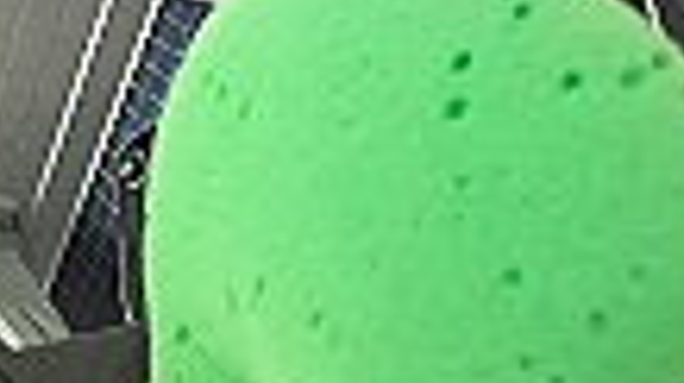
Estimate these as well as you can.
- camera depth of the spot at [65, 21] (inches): 44
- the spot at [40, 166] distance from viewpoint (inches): 48
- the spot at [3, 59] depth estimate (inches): 42
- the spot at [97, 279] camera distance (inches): 47
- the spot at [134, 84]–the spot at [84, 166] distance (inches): 10
